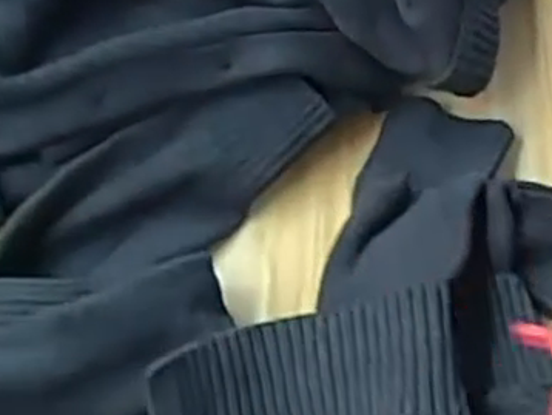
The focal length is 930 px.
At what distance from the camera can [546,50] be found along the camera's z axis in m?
0.641

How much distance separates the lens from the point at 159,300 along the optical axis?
485 mm

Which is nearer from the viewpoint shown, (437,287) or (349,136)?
(437,287)

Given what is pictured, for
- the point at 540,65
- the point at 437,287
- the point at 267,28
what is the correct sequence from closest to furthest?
the point at 437,287 < the point at 267,28 < the point at 540,65

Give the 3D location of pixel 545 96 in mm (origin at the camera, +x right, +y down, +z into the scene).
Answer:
(182, -75, 616)

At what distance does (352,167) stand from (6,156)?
0.216 m

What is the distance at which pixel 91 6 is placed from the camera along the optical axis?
57.6 cm

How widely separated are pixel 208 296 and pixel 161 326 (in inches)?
1.56

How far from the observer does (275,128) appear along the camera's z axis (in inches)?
22.40

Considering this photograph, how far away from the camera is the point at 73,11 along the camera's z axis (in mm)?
571

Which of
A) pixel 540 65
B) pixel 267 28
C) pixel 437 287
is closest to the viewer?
pixel 437 287

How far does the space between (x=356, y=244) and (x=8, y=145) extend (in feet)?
0.739

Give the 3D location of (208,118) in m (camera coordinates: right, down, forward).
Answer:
(-0.041, -0.056, 0.577)

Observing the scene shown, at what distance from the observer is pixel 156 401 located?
46.8cm

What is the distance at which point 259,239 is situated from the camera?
1.911 ft

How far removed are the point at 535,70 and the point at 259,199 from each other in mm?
218

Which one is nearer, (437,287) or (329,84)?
(437,287)

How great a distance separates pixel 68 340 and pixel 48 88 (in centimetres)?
17.2

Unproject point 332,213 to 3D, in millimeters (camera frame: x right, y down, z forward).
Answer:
(36, 4, 594)

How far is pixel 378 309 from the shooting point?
0.484 meters

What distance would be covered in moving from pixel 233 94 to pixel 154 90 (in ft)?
0.158

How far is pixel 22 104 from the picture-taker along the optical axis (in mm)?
571
